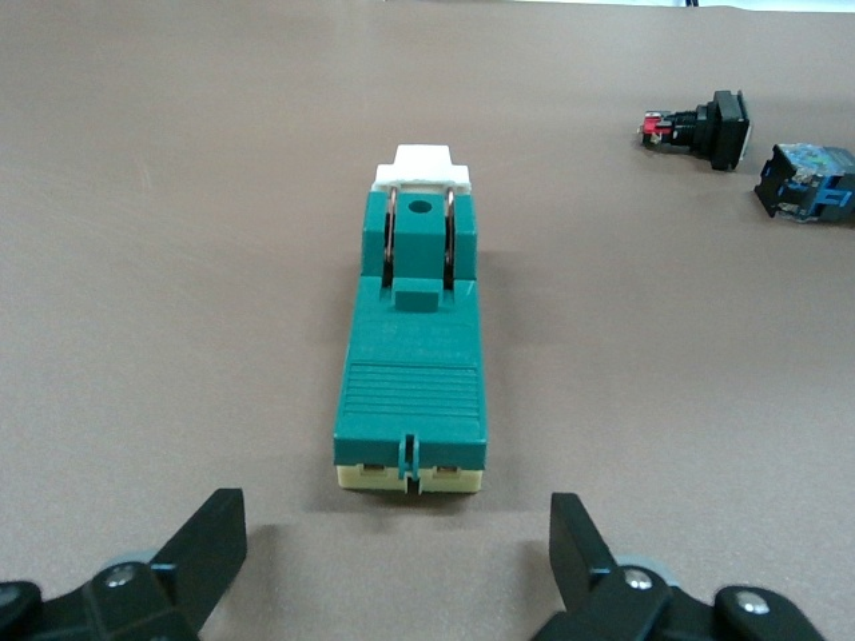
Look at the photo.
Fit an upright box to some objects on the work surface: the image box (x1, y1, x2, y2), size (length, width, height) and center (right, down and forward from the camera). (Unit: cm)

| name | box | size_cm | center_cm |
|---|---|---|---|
| teal plastic knife switch | [334, 146, 488, 493] | [13.2, 4.2, 4.9] | [-0.4, -0.7, 19.0] |

